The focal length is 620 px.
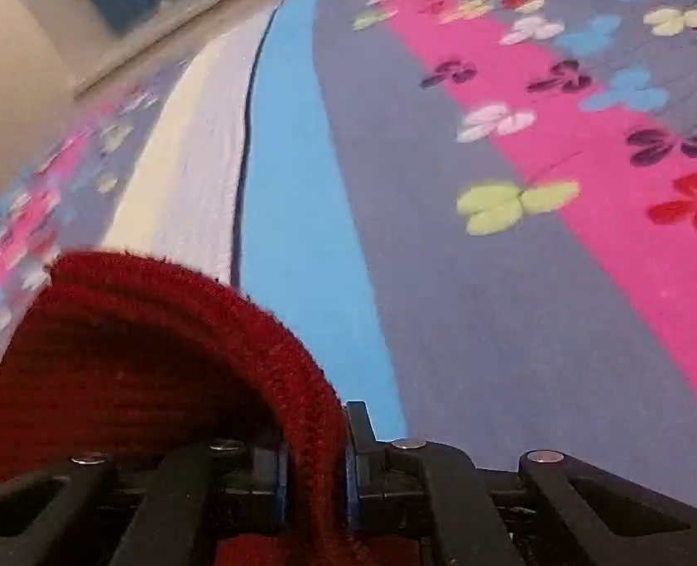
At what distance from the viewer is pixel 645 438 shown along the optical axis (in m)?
0.222

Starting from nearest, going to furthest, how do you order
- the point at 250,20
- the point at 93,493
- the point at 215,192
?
1. the point at 93,493
2. the point at 215,192
3. the point at 250,20

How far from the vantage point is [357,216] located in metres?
0.455

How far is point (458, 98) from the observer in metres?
0.532

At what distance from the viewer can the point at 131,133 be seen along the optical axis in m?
1.021

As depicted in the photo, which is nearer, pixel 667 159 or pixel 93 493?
pixel 93 493

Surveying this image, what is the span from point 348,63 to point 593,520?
2.440 feet

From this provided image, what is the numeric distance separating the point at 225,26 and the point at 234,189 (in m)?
1.378

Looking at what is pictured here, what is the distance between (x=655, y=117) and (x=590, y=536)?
38.9cm

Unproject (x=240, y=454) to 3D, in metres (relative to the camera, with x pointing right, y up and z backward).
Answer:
(-0.017, -0.028, -0.097)

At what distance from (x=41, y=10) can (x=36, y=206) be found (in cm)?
118.3

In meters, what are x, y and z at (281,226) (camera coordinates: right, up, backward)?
(-0.055, 0.046, -0.499)

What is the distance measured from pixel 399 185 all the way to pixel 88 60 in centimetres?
192.8

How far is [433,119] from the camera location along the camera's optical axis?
0.520 m

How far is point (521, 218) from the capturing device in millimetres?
365

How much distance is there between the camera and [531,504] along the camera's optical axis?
0.274 feet

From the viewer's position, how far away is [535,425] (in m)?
0.254

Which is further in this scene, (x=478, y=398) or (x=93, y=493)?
(x=478, y=398)

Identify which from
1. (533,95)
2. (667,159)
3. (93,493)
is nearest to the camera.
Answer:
(93,493)

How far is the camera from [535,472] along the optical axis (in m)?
0.086

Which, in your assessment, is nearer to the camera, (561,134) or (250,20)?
(561,134)

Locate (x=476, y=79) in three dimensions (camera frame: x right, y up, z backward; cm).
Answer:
(12.0, 18.7, -54.6)

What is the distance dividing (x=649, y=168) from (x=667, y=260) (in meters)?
0.086
